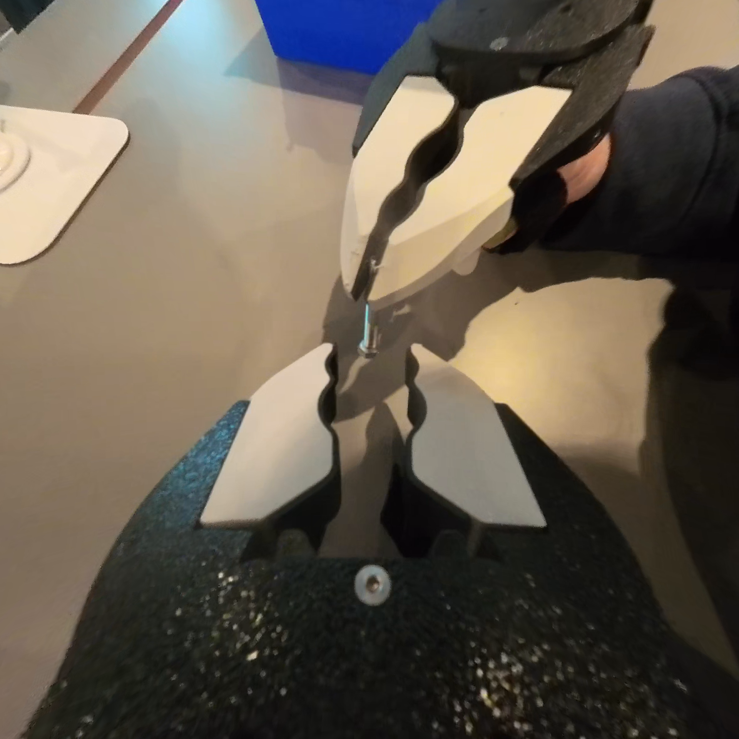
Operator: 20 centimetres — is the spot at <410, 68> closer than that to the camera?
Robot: Yep
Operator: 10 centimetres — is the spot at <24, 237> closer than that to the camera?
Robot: Nope
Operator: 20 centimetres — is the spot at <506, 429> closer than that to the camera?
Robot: Yep
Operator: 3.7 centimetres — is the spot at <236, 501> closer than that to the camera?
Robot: Nope
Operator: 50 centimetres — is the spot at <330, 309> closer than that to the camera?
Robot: Yep
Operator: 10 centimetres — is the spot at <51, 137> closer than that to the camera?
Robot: Nope
